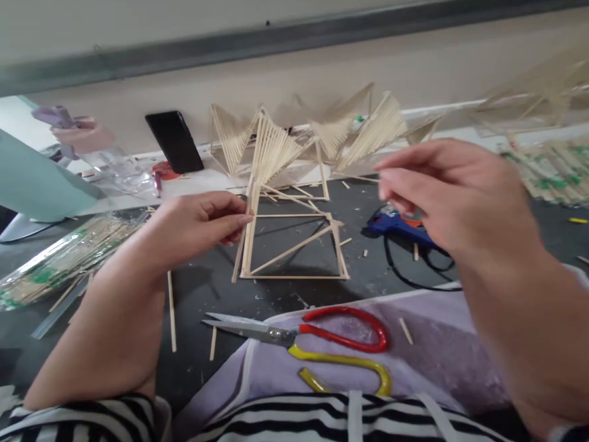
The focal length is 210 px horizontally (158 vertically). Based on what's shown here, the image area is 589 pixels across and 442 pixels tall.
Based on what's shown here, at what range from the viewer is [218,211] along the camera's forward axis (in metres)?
0.205

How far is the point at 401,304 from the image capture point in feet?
0.981

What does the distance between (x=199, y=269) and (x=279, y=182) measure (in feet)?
0.970

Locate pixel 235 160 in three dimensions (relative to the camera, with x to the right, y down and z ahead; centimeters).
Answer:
(-13.5, -18.2, 47.0)

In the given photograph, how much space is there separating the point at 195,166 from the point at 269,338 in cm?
50.0

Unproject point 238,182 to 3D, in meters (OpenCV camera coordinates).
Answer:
(-0.129, -0.116, 0.472)

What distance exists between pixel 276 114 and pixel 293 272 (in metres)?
0.478

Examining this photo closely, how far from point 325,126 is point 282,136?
125mm

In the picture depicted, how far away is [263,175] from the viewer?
412 millimetres

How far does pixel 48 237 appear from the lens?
0.390 m

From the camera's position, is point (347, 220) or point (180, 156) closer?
point (347, 220)

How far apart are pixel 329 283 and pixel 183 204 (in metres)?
0.255

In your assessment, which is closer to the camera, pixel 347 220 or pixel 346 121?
pixel 347 220

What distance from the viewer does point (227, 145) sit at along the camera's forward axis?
0.460 m

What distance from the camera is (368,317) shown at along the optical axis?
284mm

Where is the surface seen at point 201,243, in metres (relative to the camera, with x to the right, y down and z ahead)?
(-0.079, 0.025, 0.170)

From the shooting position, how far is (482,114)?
1.968ft

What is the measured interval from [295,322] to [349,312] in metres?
0.074

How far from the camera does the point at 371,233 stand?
0.385m

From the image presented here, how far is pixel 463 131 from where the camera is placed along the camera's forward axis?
0.588 m
